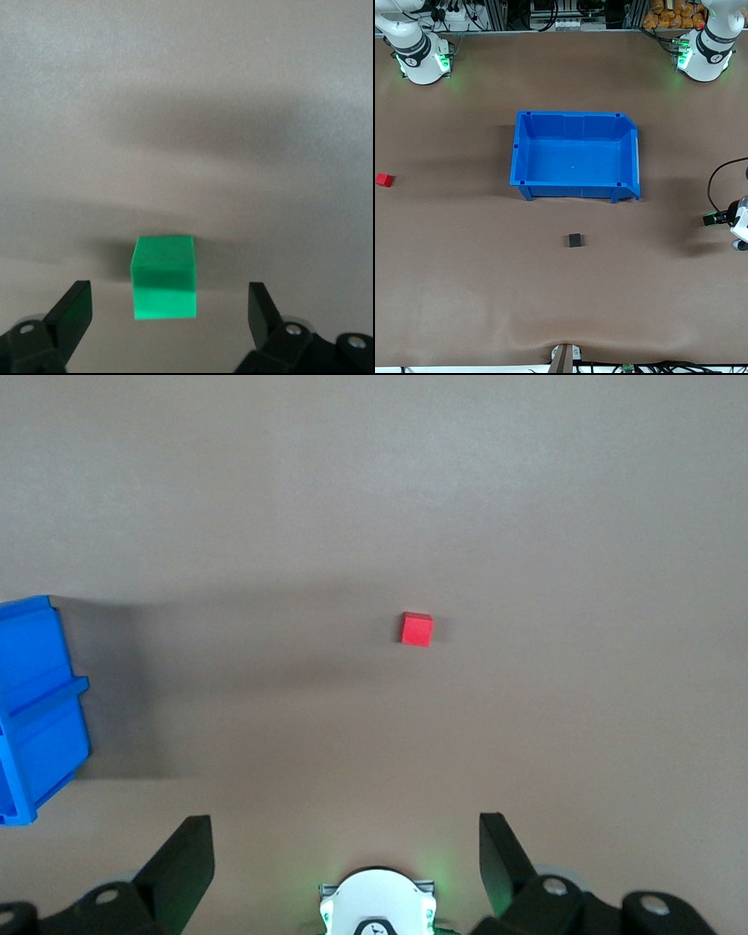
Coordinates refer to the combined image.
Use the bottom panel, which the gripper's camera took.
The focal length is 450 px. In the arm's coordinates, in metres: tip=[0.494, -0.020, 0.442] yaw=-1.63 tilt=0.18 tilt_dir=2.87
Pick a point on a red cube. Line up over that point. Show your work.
Red cube: at (416, 628)
Where the gripper would land: (377, 602)
Offset right in the picture ≈ 0.050 m
Offset up in the picture ≈ -0.028 m
Picture right, in the arm's axes = (cos(yaw), sin(yaw)) = (cos(-1.63), sin(-1.63)) = (-0.059, -0.998)
Picture up, in the arm's axes = (-sin(yaw), cos(yaw)) = (0.998, -0.059)
Move = offset right * picture right + offset up * picture up = 0.050 * (-0.059, -0.998) + (-0.028) * (0.998, -0.059) = (-0.031, -0.048) m
Goal = tip + move = (0.494, -0.020) + (-0.031, -0.048) = (0.463, -0.068) m
Distance to move = sqrt((-0.031)^2 + (-0.048)^2) = 0.057 m
Lined up to begin with (within 0.02 m)? 0.057 >= 0.02, so no
